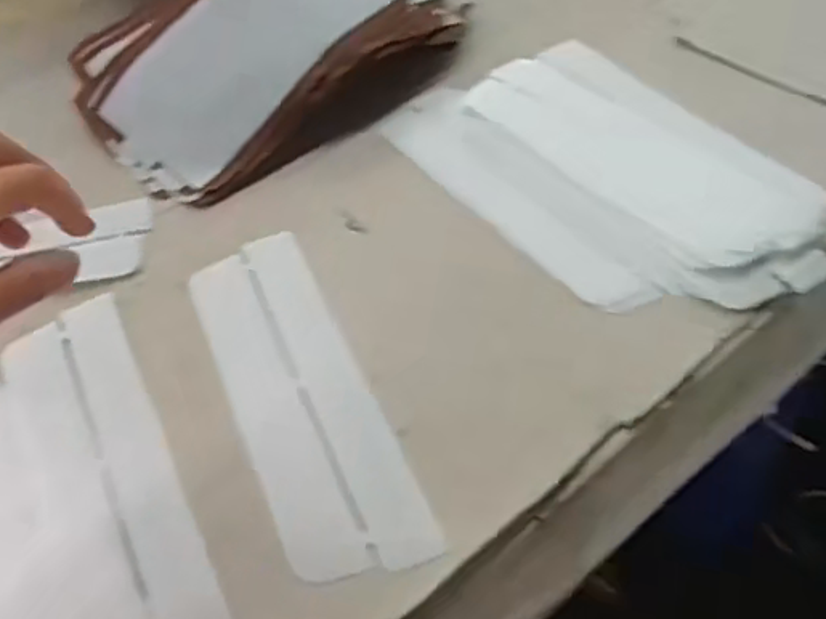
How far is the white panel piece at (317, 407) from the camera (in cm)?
48.1
